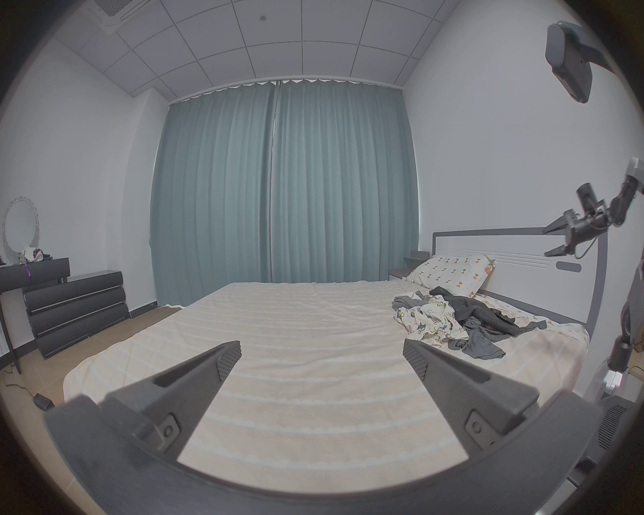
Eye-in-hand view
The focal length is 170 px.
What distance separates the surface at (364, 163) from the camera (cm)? 176
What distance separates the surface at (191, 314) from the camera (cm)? 77
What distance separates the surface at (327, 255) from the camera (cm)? 180
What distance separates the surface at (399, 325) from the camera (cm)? 68
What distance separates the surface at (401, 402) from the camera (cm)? 30
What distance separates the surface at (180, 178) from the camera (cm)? 163
